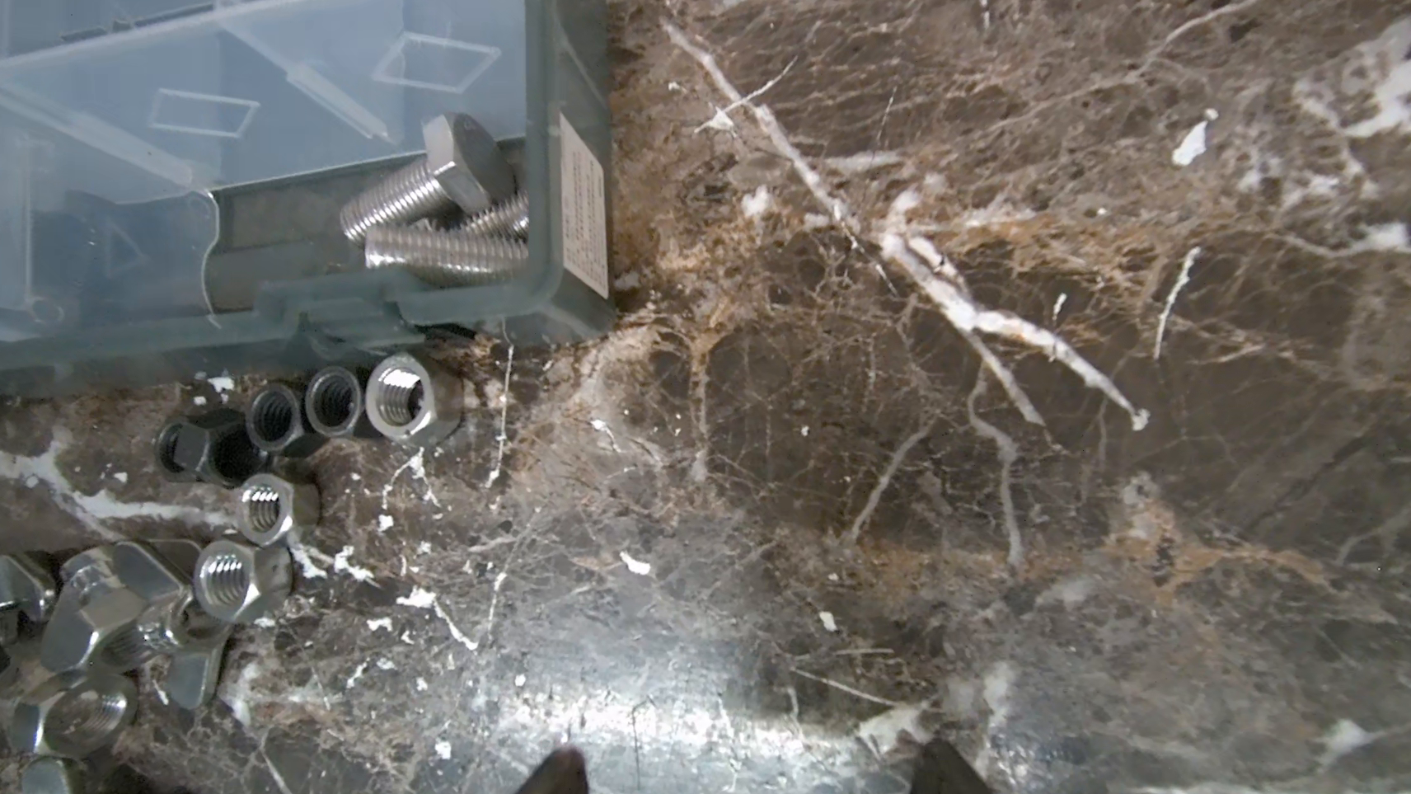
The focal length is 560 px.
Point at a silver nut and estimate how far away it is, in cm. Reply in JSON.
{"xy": [245, 575], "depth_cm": 18.3}
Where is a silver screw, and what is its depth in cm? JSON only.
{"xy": [465, 176], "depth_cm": 15.1}
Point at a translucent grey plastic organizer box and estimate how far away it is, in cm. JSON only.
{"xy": [162, 94], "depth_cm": 14.6}
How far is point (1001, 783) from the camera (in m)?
0.143
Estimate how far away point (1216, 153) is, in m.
0.141
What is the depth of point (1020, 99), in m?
0.149
